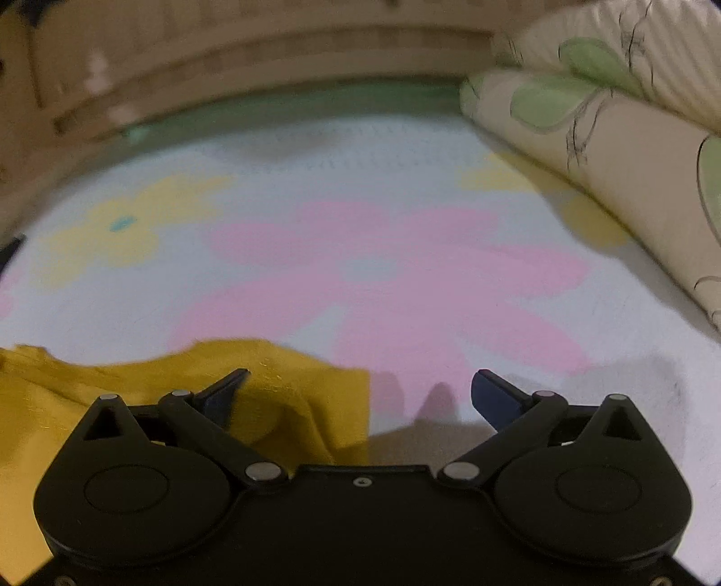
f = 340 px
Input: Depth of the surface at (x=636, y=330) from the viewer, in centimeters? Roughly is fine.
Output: approx. 17 cm
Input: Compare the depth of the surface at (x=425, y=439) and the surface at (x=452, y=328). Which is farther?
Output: the surface at (x=452, y=328)
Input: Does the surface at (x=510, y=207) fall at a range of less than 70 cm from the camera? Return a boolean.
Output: true
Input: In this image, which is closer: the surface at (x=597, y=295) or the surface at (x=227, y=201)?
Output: the surface at (x=597, y=295)
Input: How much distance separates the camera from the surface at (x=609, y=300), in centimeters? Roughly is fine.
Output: approx. 19 cm
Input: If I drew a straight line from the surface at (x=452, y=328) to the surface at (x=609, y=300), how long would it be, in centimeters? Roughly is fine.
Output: approx. 12 cm
